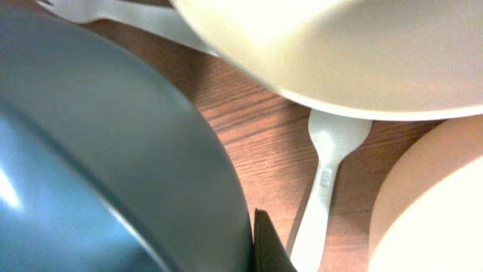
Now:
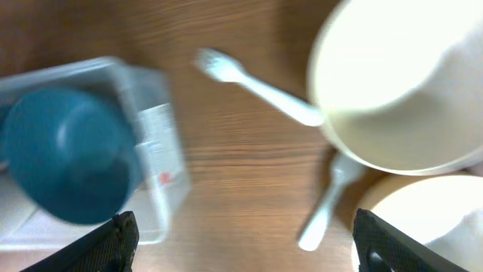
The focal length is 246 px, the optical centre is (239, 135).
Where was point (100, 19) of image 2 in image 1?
out of view
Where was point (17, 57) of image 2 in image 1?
out of view
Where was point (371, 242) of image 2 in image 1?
on the gripper
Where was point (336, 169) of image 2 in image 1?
[314, 133]
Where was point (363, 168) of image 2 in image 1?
[365, 121]
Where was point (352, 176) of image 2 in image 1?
[346, 142]
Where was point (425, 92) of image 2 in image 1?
out of view
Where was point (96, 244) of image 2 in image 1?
on the gripper
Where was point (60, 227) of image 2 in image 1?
out of view
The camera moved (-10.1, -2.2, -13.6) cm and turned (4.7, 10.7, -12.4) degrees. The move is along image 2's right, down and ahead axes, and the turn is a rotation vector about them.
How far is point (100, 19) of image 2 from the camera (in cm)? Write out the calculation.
Match in image 1: out of view, so can't triangulate
Estimated depth ~ 30.2 cm
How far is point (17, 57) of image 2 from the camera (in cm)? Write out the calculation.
Match in image 1: out of view, so can't triangulate
Estimated depth ~ 34.0 cm
